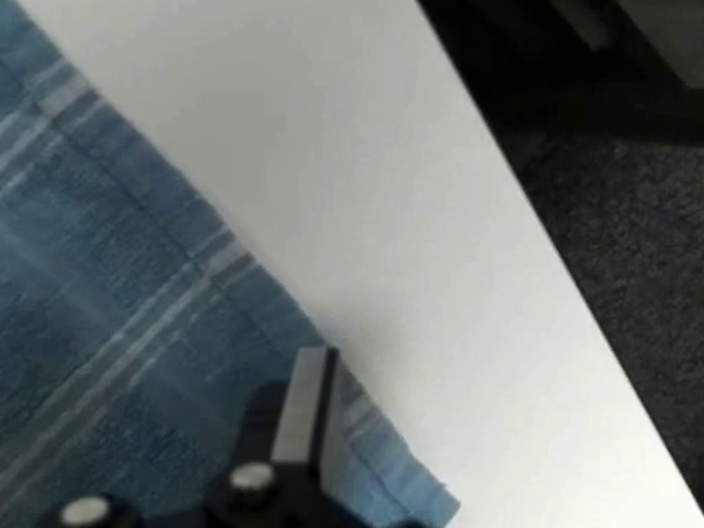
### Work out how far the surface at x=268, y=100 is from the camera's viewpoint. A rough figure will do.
0.26 m.

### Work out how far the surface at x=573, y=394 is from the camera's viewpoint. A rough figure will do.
0.30 m.

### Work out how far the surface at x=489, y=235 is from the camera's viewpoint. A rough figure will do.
0.28 m.

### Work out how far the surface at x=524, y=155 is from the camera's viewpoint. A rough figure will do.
1.08 m.

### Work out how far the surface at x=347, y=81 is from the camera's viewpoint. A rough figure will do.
0.26 m.

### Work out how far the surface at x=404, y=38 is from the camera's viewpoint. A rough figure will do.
0.27 m.

